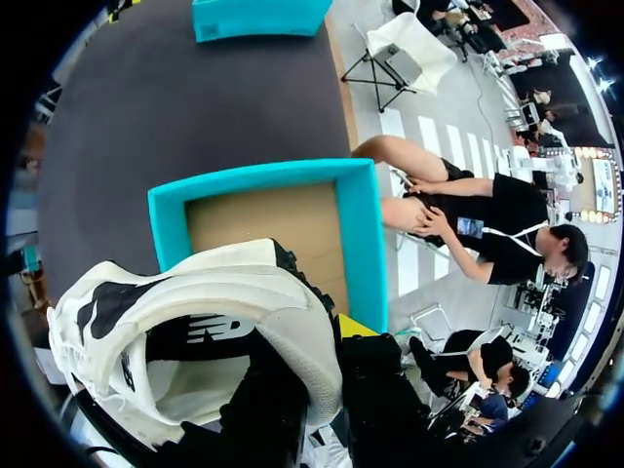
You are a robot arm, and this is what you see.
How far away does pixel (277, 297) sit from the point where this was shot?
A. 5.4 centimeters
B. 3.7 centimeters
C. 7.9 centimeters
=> C
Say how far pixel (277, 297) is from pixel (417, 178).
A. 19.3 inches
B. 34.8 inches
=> B
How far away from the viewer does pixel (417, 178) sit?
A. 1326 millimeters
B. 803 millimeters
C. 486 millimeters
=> B
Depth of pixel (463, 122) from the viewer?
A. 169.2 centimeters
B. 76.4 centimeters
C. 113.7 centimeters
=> A
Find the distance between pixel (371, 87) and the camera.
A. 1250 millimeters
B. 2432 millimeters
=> A
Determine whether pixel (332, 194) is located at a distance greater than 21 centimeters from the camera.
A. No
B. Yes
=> B
